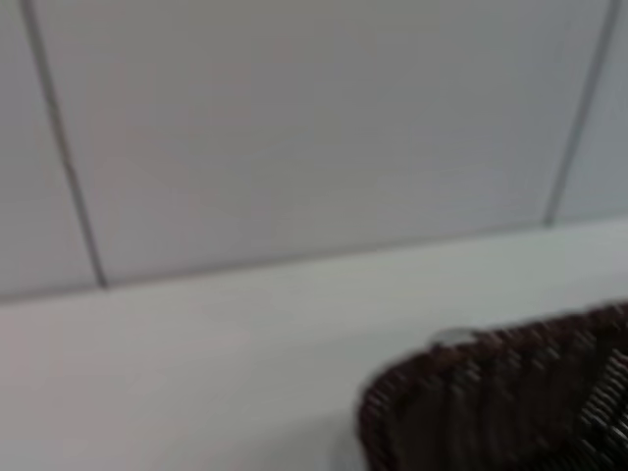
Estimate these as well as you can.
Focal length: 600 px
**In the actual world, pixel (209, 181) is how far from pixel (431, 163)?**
Approximately 19.8 centimeters.

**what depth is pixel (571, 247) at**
Roughly 57.4 centimeters from the viewpoint.

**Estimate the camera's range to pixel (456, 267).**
55.2 centimeters from the camera.

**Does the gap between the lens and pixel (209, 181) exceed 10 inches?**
yes

